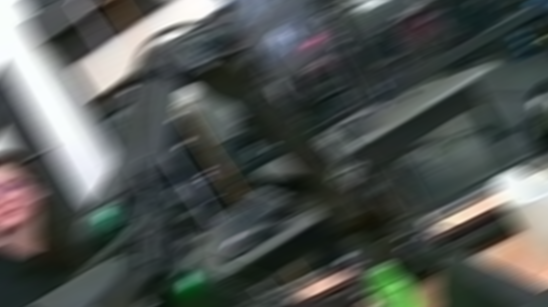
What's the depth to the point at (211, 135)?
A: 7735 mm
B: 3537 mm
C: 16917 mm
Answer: B
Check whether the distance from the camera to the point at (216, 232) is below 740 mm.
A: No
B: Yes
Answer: A
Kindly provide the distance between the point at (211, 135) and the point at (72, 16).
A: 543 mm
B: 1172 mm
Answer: B
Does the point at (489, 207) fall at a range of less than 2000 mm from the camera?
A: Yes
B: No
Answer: A
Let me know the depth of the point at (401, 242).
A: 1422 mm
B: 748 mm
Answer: B
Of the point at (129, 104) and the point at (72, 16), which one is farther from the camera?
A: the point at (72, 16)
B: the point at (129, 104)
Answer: A
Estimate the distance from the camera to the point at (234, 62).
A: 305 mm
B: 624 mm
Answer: B
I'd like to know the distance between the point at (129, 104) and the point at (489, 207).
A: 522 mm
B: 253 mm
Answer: A
